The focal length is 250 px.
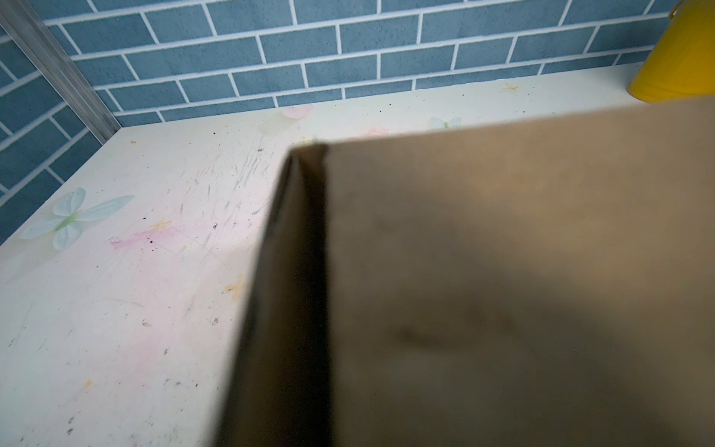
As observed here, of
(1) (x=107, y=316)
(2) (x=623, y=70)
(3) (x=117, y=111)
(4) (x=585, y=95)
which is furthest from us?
(3) (x=117, y=111)

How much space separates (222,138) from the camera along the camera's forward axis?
382mm

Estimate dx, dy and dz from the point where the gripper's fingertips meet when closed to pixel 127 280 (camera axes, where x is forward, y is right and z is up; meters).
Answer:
(0.139, -0.204, 0.020)

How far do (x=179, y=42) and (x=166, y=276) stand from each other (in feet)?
1.231

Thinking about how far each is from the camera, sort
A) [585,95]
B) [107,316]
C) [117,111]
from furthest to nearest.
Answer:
[117,111], [585,95], [107,316]

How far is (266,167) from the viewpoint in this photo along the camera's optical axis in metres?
0.324

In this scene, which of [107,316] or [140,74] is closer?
[107,316]

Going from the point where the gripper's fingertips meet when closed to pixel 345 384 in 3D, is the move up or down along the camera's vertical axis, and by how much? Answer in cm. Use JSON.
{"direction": "down", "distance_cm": 4.1}

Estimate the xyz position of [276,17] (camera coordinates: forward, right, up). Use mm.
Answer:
(375, -107, 317)

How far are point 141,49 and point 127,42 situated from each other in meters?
0.018

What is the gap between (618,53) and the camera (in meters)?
0.423

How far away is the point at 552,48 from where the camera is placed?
1.363ft

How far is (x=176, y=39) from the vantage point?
39.0cm

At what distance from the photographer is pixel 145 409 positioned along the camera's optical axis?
0.539ft

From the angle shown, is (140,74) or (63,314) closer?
(63,314)

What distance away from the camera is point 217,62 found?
0.414m

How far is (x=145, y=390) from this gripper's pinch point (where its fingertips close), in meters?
0.165

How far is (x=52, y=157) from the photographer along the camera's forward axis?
0.392 m

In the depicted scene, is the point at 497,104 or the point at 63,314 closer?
the point at 63,314

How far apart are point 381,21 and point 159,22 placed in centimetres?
33.1

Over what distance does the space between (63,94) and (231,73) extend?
0.878ft

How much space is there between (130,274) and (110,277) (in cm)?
2.1

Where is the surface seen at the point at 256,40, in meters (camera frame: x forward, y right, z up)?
(0.395, -0.144, 0.300)

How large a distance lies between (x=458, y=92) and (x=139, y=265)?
0.474 metres

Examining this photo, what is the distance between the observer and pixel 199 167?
0.341 meters

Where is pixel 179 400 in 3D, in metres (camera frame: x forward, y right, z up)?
(0.166, -0.111, -0.096)

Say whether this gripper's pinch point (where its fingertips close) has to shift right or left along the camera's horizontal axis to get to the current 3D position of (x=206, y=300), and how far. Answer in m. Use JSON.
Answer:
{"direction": "left", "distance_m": 0.118}
